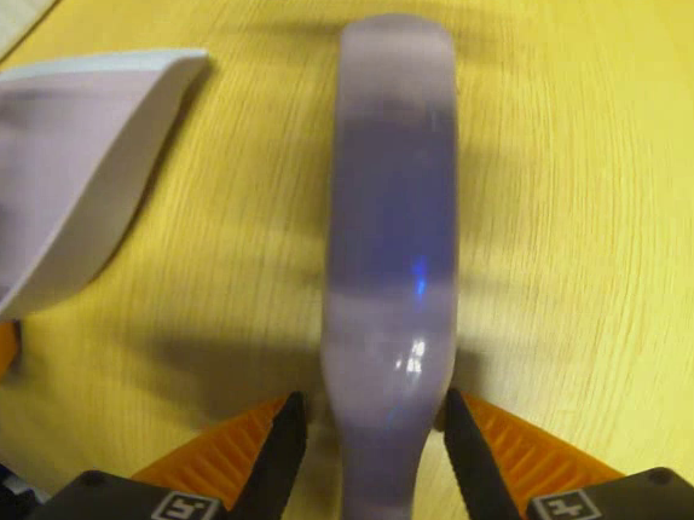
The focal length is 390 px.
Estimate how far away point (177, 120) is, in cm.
15.2
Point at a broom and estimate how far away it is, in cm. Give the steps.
Position in the image: (389, 209)
Edges: (322, 337), (454, 344)
Size in pixels = sqrt((454 - 322)^2 + (344 - 337)^2) = 132 px
True size ≈ 3.9 cm
Depth = focal length * true size / size in pixels = 390 * 3.9 / 132 = 11.5 cm
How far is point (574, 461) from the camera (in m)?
0.085
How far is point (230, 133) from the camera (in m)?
0.151
